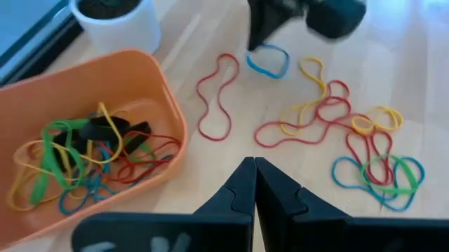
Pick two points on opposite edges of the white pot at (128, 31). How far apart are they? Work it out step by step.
Physical span ≈ 9.9 cm
Edges: (82, 26), (159, 26)
Span in the image = 159 − 82 = 77 px
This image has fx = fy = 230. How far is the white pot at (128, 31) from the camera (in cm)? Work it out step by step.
Depth = focal length × physical span ÷ span in the image = 230 × 9.9 ÷ 77 = 29.6 cm
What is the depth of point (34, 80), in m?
0.223
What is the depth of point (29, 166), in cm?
23.6
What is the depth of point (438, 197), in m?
0.265
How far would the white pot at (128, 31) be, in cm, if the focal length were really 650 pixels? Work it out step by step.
Depth = focal length × physical span ÷ span in the image = 650 × 9.9 ÷ 77 = 83.6 cm
